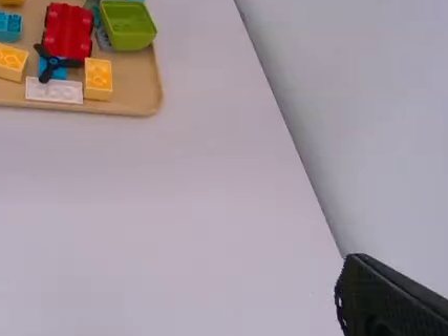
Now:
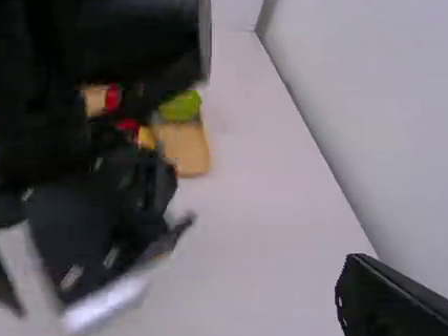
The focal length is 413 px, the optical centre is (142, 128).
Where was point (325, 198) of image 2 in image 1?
[275, 144]
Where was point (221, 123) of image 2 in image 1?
[175, 55]
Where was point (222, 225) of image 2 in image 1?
[174, 172]
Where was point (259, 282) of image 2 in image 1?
[209, 234]
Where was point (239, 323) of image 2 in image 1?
[189, 278]
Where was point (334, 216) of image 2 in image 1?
[282, 163]
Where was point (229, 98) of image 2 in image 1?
[183, 26]
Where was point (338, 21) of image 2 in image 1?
out of view
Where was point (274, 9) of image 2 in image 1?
out of view
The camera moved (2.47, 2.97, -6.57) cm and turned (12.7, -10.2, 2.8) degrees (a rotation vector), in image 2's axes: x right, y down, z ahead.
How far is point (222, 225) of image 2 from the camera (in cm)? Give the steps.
Match in image 1: (174, 172)
Lens distortion: small
Corrected for the turn = (174, 172) rotated by (-12.7, 10.2, -2.8) degrees = (258, 268)
Disparity in y = 268 - 225 = 43 px
Pixels from centre = 268 - 128 = 140 px
Depth = (focal length × move down - pixels from centre × move ahead) / disparity = (413 × 2.97 - 140 × (-6.57)) / 43 = (1226.61 - (-919.8)) / 43 = 2146.41 / 43 = 49.9 cm
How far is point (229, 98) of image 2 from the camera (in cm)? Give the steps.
Match in image 1: (183, 26)
Lens distortion: small
Corrected for the turn = (183, 26) rotated by (-12.7, 10.2, -2.8) degrees = (254, 114)
Disparity in x = 254 - 229 = 25 px
Pixels from centre = 254 - 142 = 112 px
Depth = (focal length × move right - pixels from centre × move ahead) / disparity = (413 × 2.47 - 112 × (-6.57)) / 25 = (1020.11 - (-735.84)) / 25 = 1755.95 / 25 = 70.2 cm
